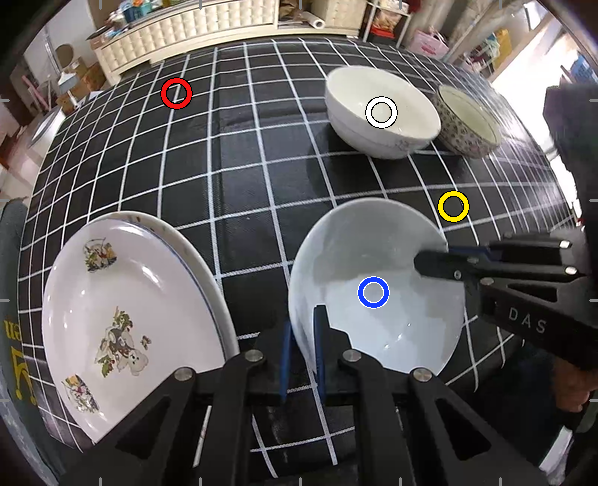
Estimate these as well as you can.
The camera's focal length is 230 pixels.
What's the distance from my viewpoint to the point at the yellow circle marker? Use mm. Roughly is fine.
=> 203
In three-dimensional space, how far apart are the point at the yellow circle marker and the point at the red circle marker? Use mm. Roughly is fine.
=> 372
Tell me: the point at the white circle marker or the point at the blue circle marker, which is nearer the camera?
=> point at the blue circle marker
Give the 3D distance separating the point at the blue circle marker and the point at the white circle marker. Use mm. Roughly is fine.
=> 192
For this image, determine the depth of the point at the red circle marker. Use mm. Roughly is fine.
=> 220
